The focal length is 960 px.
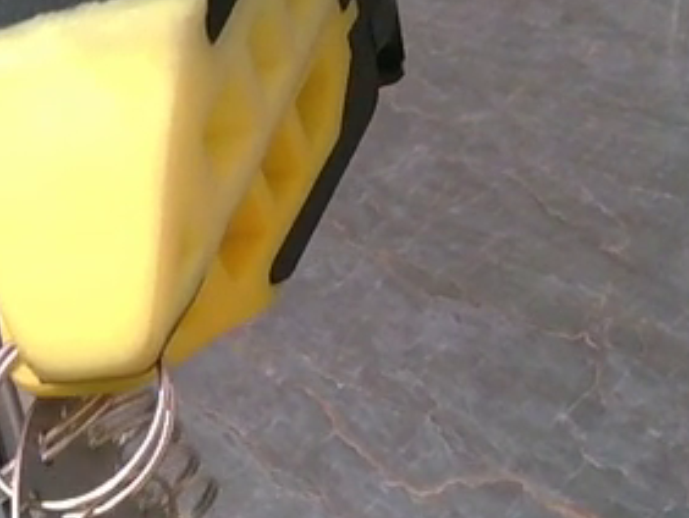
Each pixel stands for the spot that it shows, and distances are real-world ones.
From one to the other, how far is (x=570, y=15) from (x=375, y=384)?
368 millimetres

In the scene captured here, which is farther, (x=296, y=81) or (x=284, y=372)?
(x=284, y=372)

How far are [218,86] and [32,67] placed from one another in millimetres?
19

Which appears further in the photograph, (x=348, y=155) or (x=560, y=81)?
(x=560, y=81)

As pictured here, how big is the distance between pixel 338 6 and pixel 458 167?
489 millimetres

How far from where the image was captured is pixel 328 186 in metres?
0.142

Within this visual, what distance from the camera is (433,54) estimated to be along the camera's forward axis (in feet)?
2.369

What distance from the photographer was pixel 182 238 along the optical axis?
0.322 ft

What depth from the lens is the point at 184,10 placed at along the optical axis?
0.310 feet

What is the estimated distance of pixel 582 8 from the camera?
0.737 metres

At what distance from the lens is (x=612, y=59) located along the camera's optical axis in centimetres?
68.0

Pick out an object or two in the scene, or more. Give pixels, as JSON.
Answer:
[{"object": "keyring", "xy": [69, 480]}]

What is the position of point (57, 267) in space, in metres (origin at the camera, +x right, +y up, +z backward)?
(-0.030, -0.001, -0.096)

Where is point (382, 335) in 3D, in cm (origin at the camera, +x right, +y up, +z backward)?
(1.9, -4.1, -51.4)

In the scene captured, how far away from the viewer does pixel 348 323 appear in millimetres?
526

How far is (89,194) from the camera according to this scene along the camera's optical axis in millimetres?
95

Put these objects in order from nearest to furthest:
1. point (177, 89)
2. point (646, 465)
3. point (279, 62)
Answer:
1. point (177, 89)
2. point (279, 62)
3. point (646, 465)

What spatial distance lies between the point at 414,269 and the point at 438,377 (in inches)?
3.22
